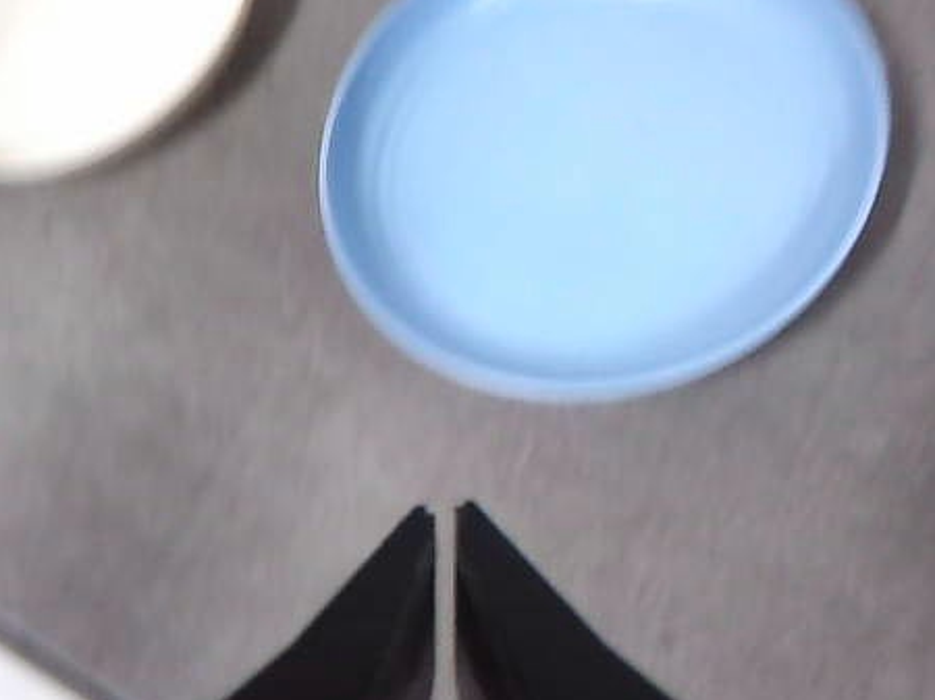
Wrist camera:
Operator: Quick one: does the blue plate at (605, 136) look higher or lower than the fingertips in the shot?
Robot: Higher.
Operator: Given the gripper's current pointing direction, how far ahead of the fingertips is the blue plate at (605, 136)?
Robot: 0.251 metres.
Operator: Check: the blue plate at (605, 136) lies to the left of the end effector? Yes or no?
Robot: No.
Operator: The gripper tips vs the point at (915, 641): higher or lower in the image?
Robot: Higher.
